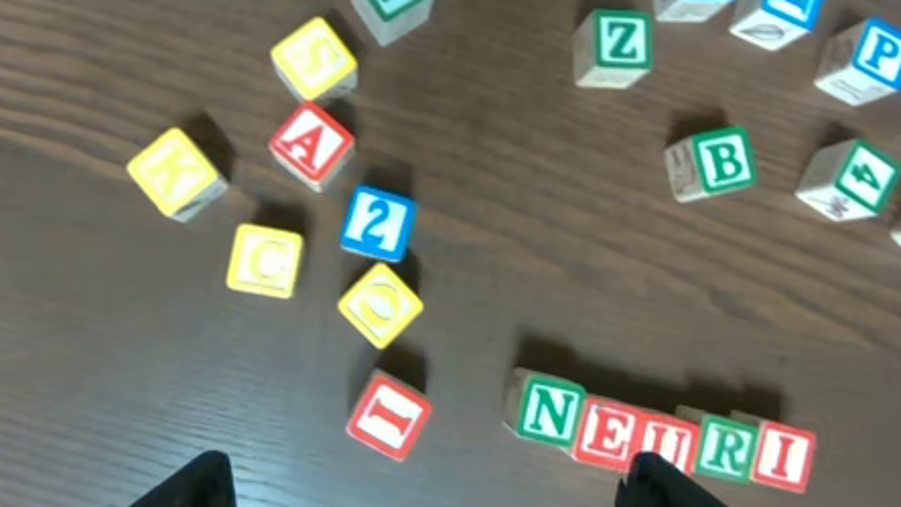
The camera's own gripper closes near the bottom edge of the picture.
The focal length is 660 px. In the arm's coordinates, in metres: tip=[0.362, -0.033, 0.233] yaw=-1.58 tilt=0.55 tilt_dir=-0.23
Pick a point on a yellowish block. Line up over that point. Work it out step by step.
Yellowish block: pixel (317, 65)
Where the gripper would land: (358, 362)
Offset right in the image ~ -0.022 m
Offset up in the image ~ 0.141 m
Image right, in the arm's axes = (cos(yaw), sin(yaw)) = (cos(-1.58), sin(-1.58)) = (-0.009, -1.000)
Image up, in the arm's axes = (-sin(yaw), cos(yaw)) = (1.000, -0.009)
Move = offset right * image right + offset up * image up = -0.022 * (-0.009, -1.000) + 0.141 * (1.000, -0.009) = (0.141, 0.021) m
Goal = tip + move = (0.362, -0.033) + (0.141, 0.021) = (0.503, -0.012) m
Distance to move = sqrt(0.141**2 + 0.021**2) = 0.143 m
Lined up before moving (within 0.02 m)? 0.143 >= 0.02, so no
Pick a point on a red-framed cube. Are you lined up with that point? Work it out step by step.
Red-framed cube: pixel (392, 408)
Where the gripper would land: (358, 362)
Offset right in the image ~ 0.015 m
Offset up in the image ~ -0.019 m
Image right, in the arm's axes = (cos(yaw), sin(yaw)) = (cos(-1.58), sin(-1.58)) = (-0.009, -1.000)
Image up, in the arm's axes = (-sin(yaw), cos(yaw)) = (1.000, -0.009)
Move = offset right * image right + offset up * image up = 0.015 * (-0.009, -1.000) + (-0.019) * (1.000, -0.009) = (-0.019, -0.015) m
Goal = tip + move = (0.362, -0.033) + (-0.019, -0.015) = (0.343, -0.048) m
Distance to move = sqrt((-0.019)**2 + (-0.015)**2) = 0.024 m
Lined up (within 0.02 m)? 0.024 >= 0.02, so no
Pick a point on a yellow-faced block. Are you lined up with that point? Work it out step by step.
Yellow-faced block: pixel (380, 305)
Where the gripper would land: (358, 362)
Offset right in the image ~ 0.009 m
Offset up in the image ~ 0.029 m
Image right, in the arm's axes = (cos(yaw), sin(yaw)) = (cos(-1.58), sin(-1.58)) = (-0.009, -1.000)
Image up, in the arm's axes = (-sin(yaw), cos(yaw)) = (1.000, -0.009)
Move = offset right * image right + offset up * image up = 0.009 * (-0.009, -1.000) + 0.029 * (1.000, -0.009) = (0.029, -0.009) m
Goal = tip + move = (0.362, -0.033) + (0.029, -0.009) = (0.391, -0.042) m
Distance to move = sqrt(0.029**2 + (-0.009)**2) = 0.030 m
Lined up (within 0.02 m)? 0.030 >= 0.02, so no
